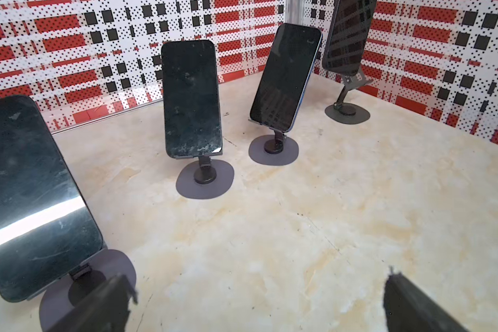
If this image were projected onto a see-through screen, is the phone stand near column 108, row 264 on the left or right for viewers behind the screen?
Right.
Panning which way, left or right, would bring the phone stand near column 108, row 264 through the centre of the view before it exits?
Left.
